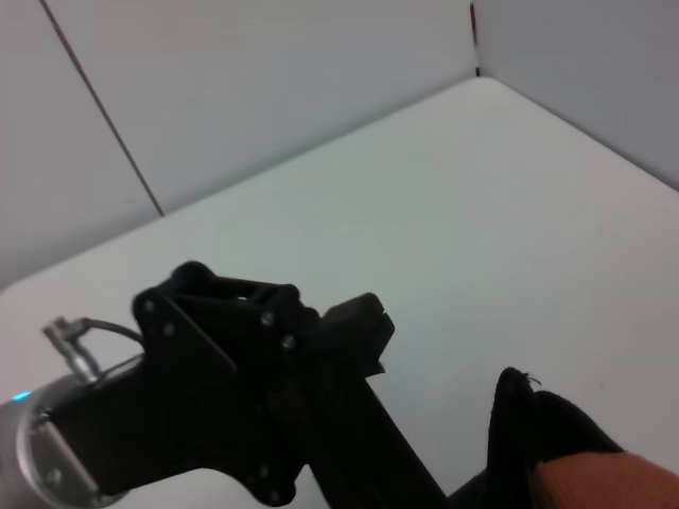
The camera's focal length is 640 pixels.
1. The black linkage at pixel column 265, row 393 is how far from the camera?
22.9 centimeters
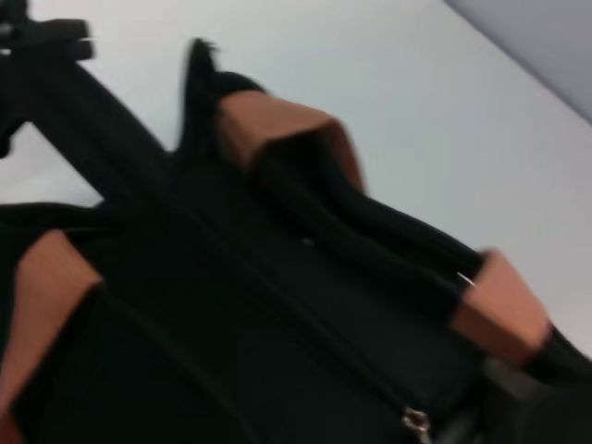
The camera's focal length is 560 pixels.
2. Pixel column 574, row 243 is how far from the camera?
43.2 centimeters
